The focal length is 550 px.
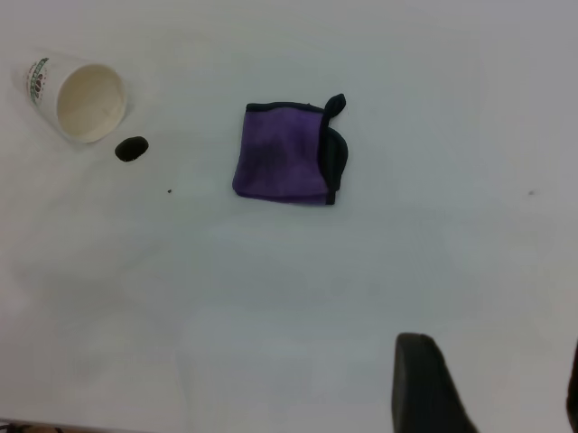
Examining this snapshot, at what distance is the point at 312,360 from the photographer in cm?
47.2

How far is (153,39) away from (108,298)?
0.362m

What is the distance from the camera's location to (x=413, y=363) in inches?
4.19

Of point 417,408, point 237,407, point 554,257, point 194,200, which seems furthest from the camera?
point 194,200

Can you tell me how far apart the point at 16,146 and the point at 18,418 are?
1.007 feet

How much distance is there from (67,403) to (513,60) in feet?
1.954

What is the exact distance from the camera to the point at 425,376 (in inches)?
3.97

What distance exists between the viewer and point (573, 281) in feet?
1.633

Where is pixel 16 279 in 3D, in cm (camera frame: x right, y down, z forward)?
(-25.7, 5.6, 53.3)

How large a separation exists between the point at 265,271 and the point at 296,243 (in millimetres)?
43

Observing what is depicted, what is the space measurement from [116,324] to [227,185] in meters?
0.178

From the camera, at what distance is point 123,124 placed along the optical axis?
634 mm

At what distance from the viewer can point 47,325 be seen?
1.658ft

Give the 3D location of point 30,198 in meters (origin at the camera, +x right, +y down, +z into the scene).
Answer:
(-0.268, -0.025, 0.585)

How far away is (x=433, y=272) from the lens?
0.511m

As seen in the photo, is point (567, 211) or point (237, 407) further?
point (567, 211)

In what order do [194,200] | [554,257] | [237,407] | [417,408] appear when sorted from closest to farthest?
1. [417,408]
2. [237,407]
3. [554,257]
4. [194,200]

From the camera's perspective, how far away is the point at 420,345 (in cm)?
11.6

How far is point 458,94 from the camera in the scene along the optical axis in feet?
2.059

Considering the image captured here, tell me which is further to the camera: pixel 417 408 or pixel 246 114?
pixel 246 114

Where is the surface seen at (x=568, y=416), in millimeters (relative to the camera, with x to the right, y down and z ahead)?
(223, 153, 433)

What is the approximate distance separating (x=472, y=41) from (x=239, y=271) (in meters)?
0.408

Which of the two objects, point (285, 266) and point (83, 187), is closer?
point (285, 266)
